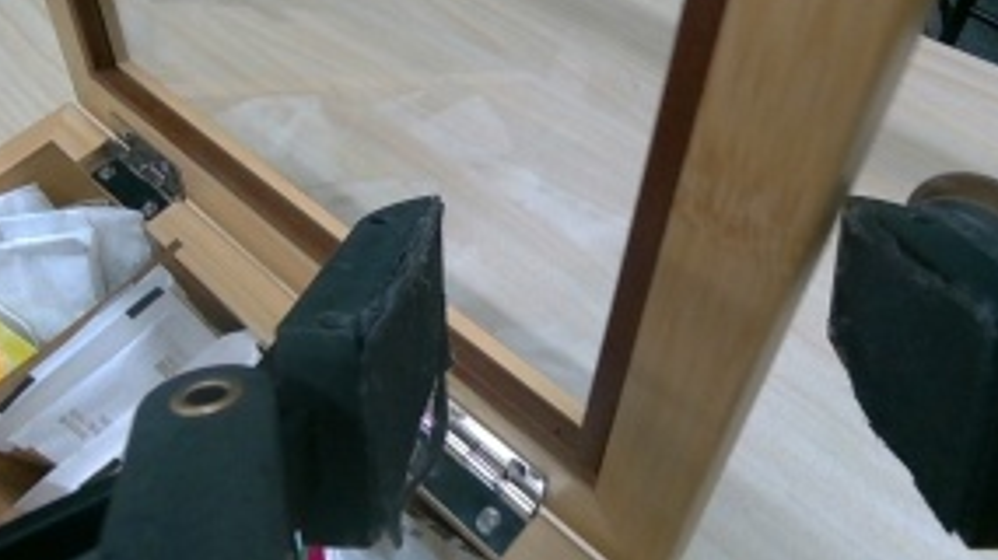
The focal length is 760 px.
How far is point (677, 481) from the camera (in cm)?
12.7
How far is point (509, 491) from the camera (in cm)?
16.0
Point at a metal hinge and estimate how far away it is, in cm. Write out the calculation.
Position in the image: (484, 484)
Opposite edges: (448, 514), (506, 444)
Size in the image = √((506 − 448)² + (514 − 444)²) = 91 px
Actual size ≈ 2.0 cm
Depth = focal length × actual size / size in the image = 760 × 2.0 / 91 = 16.7 cm
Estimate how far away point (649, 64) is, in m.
0.341
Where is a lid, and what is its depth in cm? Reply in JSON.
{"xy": [376, 29], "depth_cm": 36.8}
